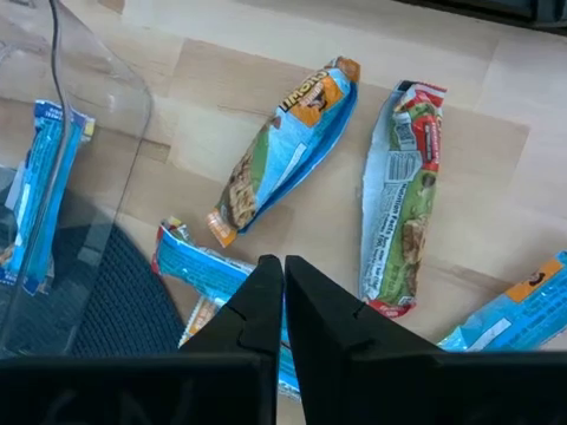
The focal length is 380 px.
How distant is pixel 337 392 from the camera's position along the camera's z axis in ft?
0.217

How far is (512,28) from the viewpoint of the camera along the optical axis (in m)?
0.226

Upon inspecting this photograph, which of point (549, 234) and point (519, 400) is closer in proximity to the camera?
point (519, 400)

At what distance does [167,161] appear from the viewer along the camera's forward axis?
0.262m

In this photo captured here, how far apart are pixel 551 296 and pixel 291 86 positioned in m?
0.185

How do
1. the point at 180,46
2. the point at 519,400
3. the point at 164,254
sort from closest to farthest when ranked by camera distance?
1. the point at 519,400
2. the point at 164,254
3. the point at 180,46

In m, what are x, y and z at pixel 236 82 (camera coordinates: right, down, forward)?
(-0.031, -0.087, 0.253)

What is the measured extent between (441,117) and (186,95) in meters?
0.162

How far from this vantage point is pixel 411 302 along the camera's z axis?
22.4 cm

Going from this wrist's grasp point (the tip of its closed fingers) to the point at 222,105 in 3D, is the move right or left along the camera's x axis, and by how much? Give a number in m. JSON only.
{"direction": "left", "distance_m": 0.043}

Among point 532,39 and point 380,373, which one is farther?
point 532,39

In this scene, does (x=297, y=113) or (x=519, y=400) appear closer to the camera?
(x=519, y=400)

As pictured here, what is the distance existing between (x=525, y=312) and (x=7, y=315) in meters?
0.347

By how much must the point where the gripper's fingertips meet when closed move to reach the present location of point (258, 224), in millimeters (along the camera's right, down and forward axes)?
(-19, -10, 142)

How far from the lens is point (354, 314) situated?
72 millimetres

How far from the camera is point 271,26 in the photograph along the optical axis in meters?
0.249

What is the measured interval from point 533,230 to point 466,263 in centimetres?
4.0

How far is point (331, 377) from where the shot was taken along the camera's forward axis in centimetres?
6.9

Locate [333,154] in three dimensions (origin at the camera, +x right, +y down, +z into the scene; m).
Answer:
(0.031, -0.037, 0.243)

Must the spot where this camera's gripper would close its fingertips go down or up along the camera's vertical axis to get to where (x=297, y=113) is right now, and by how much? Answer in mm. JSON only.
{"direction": "up", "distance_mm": 76}

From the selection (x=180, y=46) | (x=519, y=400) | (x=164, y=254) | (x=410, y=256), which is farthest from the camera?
(x=180, y=46)

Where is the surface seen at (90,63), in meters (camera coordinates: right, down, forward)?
(-0.142, -0.110, 0.271)

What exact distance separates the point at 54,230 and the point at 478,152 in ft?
0.944

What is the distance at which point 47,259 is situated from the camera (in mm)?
260

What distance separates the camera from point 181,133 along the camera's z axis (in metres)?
0.260

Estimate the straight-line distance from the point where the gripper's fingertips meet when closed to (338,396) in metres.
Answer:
0.046

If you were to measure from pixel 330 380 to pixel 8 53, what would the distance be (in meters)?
0.346
